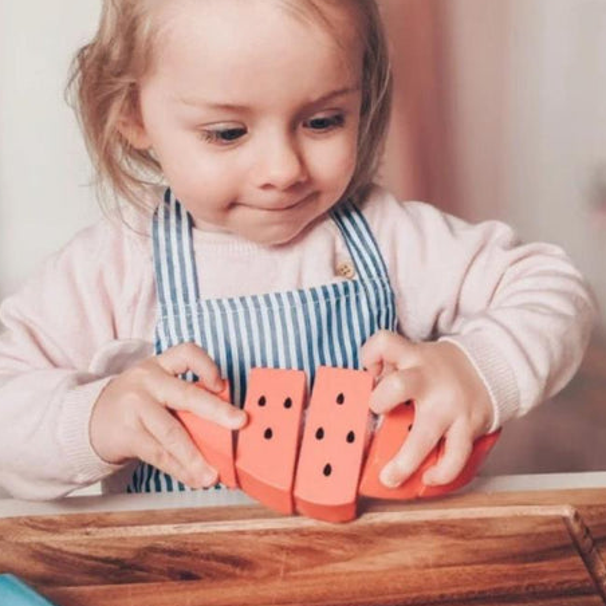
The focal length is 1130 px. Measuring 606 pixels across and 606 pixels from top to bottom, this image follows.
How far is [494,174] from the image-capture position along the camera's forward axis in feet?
8.09

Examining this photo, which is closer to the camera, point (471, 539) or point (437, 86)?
point (471, 539)

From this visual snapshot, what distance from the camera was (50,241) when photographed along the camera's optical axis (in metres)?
2.06

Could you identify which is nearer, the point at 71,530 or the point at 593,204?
the point at 71,530

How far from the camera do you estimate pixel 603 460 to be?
2200 millimetres

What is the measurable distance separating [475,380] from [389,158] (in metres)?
1.53

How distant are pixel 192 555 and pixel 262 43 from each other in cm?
30

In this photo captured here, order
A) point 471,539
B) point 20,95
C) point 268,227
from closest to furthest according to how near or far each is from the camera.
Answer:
point 471,539 < point 268,227 < point 20,95

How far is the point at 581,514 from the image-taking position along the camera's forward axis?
65 centimetres

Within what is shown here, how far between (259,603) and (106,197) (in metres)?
0.37

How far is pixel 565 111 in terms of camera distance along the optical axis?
7.95 feet

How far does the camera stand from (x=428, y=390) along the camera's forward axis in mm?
646

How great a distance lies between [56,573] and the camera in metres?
0.62

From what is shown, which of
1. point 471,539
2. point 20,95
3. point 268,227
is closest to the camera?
point 471,539

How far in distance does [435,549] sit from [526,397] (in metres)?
0.13

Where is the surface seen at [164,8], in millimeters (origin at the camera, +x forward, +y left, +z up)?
(704, 85, 181)

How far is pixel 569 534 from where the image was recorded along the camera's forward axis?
635 millimetres

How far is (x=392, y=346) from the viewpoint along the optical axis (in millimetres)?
653

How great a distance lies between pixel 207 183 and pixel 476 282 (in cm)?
23

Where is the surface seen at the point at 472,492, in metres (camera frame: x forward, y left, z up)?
(0.69, -0.10, -0.12)

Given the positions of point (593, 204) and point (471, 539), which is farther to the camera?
point (593, 204)

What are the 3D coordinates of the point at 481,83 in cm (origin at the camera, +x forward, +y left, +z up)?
(242, -38, 47)

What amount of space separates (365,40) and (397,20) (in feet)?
5.02
